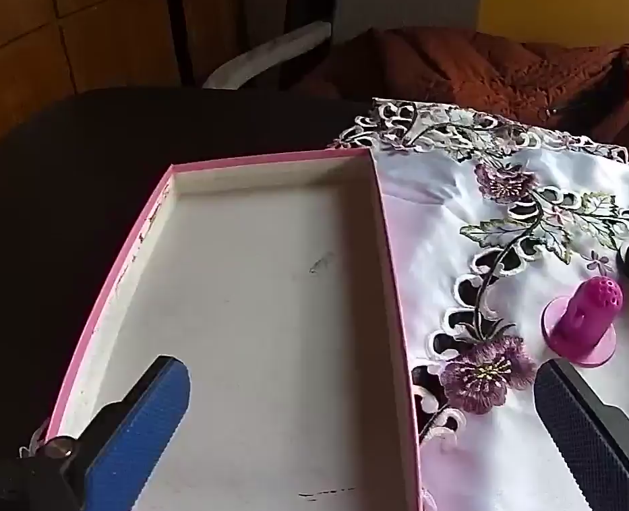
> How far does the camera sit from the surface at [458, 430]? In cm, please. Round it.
20 centimetres.
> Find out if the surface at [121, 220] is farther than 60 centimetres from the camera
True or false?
False.
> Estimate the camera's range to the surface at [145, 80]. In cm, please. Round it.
108 centimetres.
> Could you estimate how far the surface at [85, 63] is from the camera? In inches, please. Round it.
35 inches.
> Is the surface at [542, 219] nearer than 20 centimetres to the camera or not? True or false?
False.
